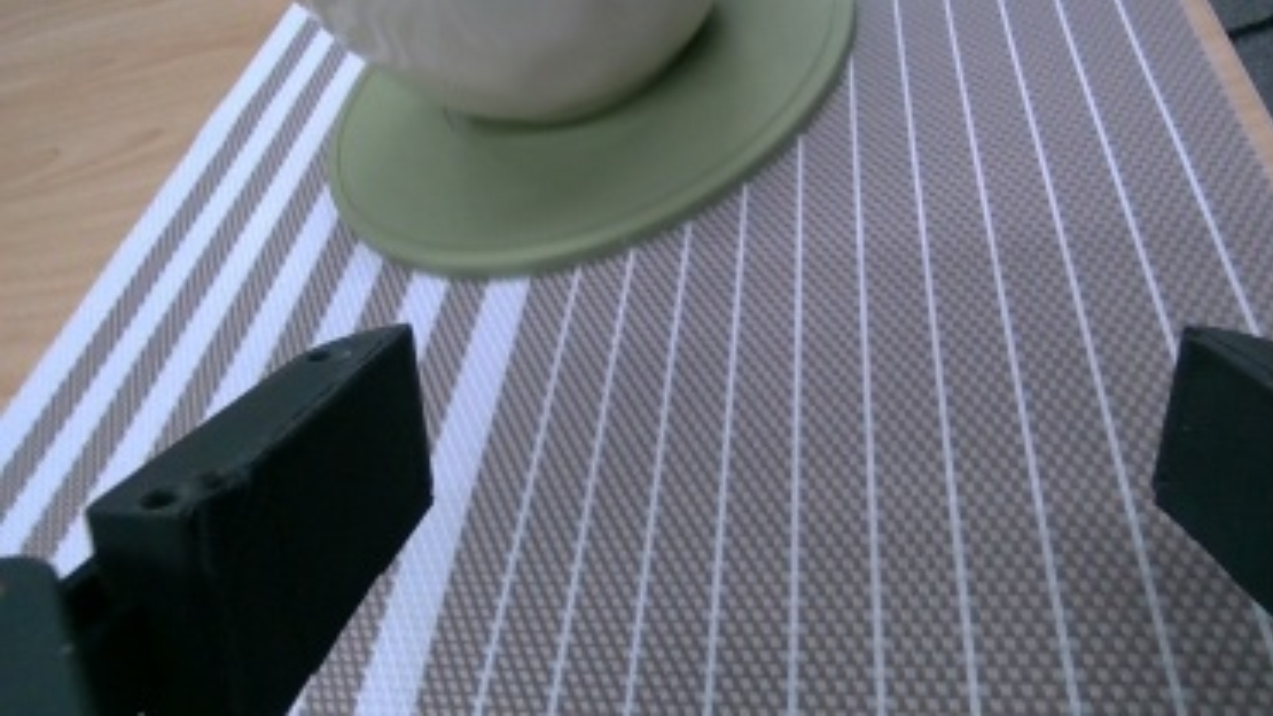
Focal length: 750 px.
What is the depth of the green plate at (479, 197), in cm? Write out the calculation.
Real size ≈ 14.5 cm
Edge pixels: (348, 222), (851, 9)
Size in the image = √((851 - 348)² + (222 - 9)²) = 546 px
Distance = focal length × real size / size in the image = 750 × 14.5 / 546 = 19.9 cm
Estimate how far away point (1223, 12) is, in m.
1.095
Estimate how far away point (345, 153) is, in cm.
22.1
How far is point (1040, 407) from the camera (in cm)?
12.7
